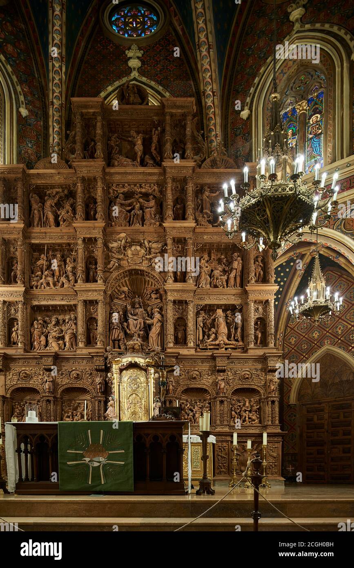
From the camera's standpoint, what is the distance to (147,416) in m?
14.3

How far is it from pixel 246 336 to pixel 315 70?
8.03m

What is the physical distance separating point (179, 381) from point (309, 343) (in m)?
5.63

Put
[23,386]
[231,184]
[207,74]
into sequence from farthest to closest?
[207,74] → [23,386] → [231,184]

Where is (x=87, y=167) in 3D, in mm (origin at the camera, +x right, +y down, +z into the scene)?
(-2392, -3108, 16141)

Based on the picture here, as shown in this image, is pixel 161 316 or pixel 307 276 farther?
pixel 307 276

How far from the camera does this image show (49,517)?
9.01 metres

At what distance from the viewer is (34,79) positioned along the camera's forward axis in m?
18.8

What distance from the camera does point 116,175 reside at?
1659 cm

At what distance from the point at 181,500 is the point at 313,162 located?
11.1 m

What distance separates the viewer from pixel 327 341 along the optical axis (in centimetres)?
1838

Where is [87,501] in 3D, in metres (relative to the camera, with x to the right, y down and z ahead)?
(-1.36, 3.30, 9.16)

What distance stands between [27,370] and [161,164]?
6.63m

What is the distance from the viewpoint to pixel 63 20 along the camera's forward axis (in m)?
17.6

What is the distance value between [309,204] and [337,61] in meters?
8.67

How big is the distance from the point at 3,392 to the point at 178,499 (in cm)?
707

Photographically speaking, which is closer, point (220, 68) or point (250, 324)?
point (250, 324)

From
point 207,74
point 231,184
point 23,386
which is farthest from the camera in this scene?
point 207,74

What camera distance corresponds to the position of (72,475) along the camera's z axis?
33.1 ft

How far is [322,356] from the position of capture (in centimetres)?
1856

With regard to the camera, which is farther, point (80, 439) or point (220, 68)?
point (220, 68)

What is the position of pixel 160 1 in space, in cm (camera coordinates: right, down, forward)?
(-51, -887, 1894)

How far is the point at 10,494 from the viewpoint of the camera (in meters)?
10.2
